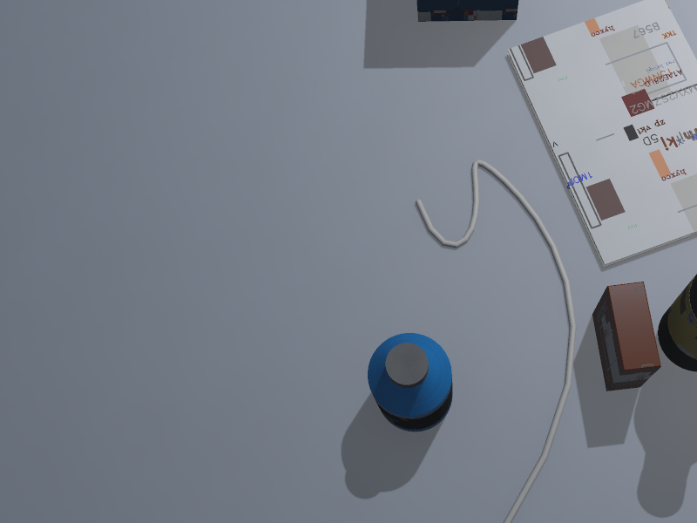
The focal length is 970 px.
Tell me the distance from the viewpoint to the surface at (x=616, y=351).
A: 72 centimeters
B: 48 centimeters
A
Find the depth of the bottle at (x=411, y=381).
A: 12 centimeters
B: 38 centimeters
C: 21 centimeters
D: 68 centimeters
D
Work out how far the surface at (x=671, y=312) is from the camera's viewpoint.
A: 8 centimeters
B: 74 centimeters
C: 16 centimeters
D: 35 centimeters
B
Depth estimate for the surface at (x=678, y=171), please.
A: 82 centimeters
B: 161 centimeters
A
The surface at (x=143, y=329) and the box at (x=625, y=336): which is further from the camera?
A: the surface at (x=143, y=329)
B: the box at (x=625, y=336)
A
Of the surface at (x=218, y=32) and the surface at (x=459, y=389), which one is farther from the camera?
A: the surface at (x=459, y=389)
B: the surface at (x=218, y=32)
B
